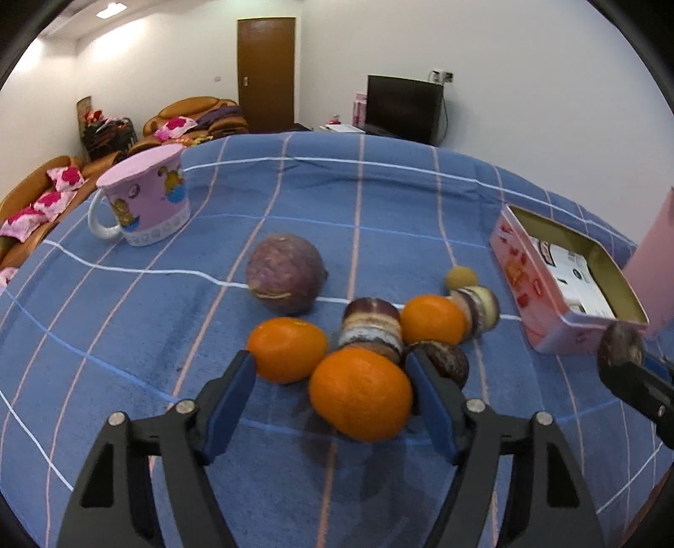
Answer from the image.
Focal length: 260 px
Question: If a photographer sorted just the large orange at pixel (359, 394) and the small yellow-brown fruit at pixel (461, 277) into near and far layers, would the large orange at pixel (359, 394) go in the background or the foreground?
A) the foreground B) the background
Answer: A)

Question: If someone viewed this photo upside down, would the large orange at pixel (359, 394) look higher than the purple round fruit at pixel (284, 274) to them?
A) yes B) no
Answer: A)

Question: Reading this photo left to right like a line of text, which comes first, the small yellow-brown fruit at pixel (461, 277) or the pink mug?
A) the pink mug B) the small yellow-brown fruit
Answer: A)

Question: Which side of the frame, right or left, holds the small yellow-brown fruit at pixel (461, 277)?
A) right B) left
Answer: A)

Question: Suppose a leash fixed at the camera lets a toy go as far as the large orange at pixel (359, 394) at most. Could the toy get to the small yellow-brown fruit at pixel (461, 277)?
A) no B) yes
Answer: A)

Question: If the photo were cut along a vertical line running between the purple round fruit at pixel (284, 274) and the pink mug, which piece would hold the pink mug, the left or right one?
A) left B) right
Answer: A)

